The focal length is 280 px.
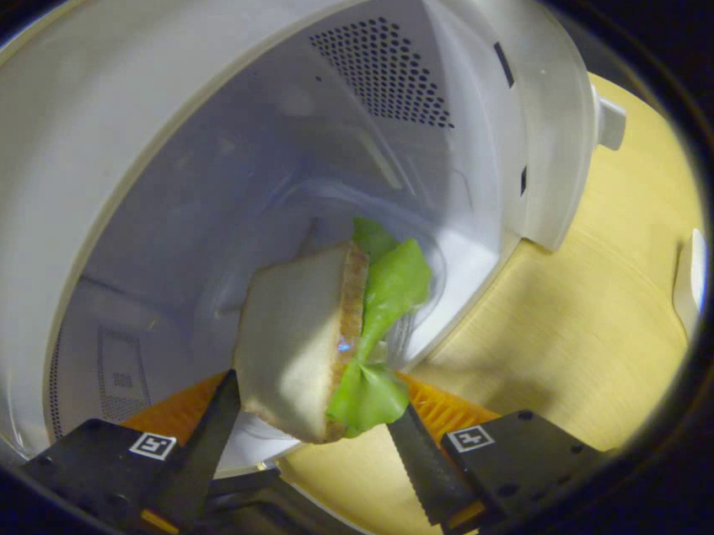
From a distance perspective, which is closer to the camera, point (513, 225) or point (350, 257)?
point (350, 257)

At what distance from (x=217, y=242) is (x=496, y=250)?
0.268 metres

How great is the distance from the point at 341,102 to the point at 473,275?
0.149 metres

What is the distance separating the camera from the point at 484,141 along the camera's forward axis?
3.40 inches

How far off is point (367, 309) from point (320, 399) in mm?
48

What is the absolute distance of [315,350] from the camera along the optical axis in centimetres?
10.9

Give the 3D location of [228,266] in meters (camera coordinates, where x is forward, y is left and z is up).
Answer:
(0.261, 0.134, 0.001)

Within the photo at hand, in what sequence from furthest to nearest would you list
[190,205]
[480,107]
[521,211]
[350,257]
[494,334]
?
[190,205] > [494,334] > [521,211] > [350,257] > [480,107]

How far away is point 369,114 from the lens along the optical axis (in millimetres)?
119

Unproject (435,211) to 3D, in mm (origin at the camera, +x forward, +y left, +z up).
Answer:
(185, -58, 45)

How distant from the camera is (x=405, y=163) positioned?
5.88 inches

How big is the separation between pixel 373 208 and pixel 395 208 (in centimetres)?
2.1

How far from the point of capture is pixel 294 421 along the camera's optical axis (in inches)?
4.04

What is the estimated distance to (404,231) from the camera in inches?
8.42

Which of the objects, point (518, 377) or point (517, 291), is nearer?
point (518, 377)

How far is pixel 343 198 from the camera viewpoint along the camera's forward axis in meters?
0.251

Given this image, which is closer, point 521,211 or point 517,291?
point 521,211

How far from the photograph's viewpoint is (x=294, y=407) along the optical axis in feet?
0.345

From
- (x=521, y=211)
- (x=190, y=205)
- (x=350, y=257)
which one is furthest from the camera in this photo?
(x=190, y=205)

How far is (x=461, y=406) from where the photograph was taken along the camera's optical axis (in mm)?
99

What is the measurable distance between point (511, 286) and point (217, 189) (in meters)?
0.300

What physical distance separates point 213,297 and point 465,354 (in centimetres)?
24.6

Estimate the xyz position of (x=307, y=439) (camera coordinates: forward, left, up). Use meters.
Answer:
(0.097, 0.017, -0.088)
